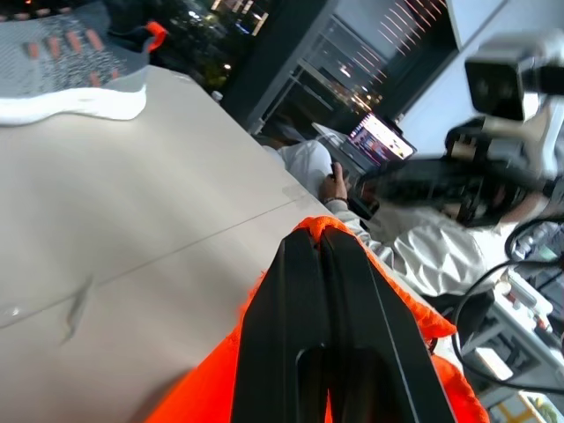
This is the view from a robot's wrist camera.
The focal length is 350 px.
<question>Roughly how far is the point at 488,57 from the point at 506,148 in the actual scene, in inches? Return JSON.</question>
<answer>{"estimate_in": 2.1}</answer>
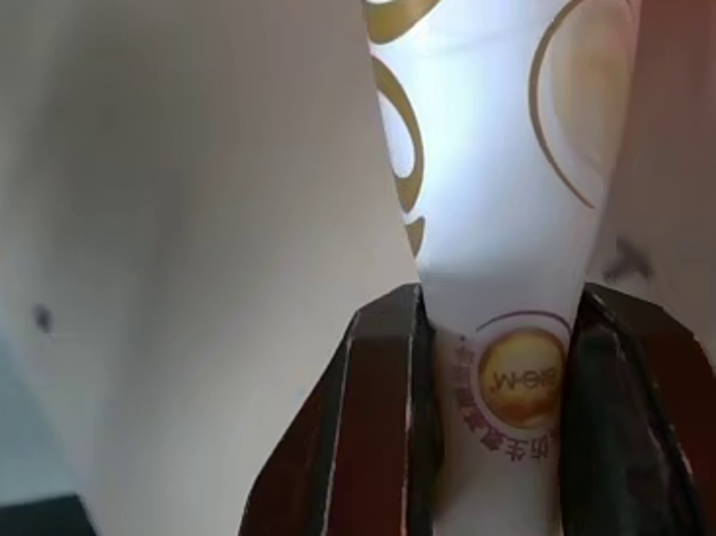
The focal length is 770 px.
<question>Roughly how far is the point at 668,345 from the point at 603,75 in the actual scene, in inches? Return JSON.</question>
<answer>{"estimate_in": 1.0}</answer>
